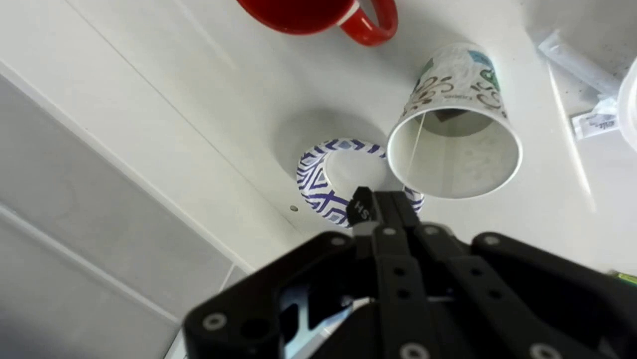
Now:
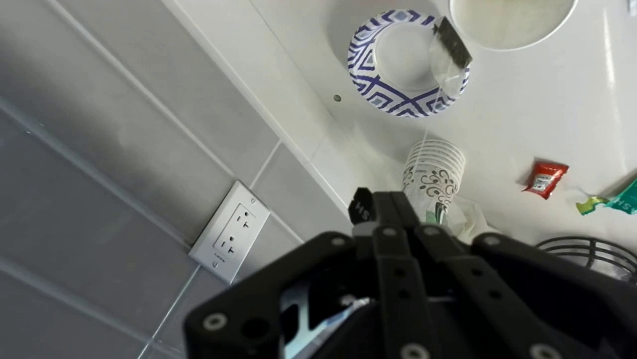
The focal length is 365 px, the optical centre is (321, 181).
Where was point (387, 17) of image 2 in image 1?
[331, 146]
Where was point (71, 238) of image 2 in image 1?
out of view
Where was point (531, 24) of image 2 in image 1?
[478, 171]
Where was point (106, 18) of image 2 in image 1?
[15, 177]
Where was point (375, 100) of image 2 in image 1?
[332, 217]
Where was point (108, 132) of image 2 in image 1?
[13, 312]
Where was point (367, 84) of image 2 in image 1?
[321, 201]
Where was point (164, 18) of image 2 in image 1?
[90, 161]
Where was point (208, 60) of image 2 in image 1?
[144, 196]
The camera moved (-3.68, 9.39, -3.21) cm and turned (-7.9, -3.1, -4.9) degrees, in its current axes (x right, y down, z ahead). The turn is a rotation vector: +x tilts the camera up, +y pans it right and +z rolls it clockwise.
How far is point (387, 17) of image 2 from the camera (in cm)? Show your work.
Same point in image 1: (331, 146)
Lens distortion: small
With the camera's turn undone = (331, 146) rotated by (7.9, 3.1, 4.9) degrees = (357, 96)
Parallax in y = 96 - 17 = 79 px
Pixels from centre = 96 - 181 = -85 px
Depth = (focal length * move down - pixels from centre * move ahead) / parallax = (365 * 9.39 - (-85) * (-3.21)) / 79 = (3427.35 - 272.85) / 79 = 3154.5 / 79 = 39.9 cm
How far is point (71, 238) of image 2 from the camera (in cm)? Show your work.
Same point in image 1: out of view, so can't triangulate
Depth: about 33.9 cm
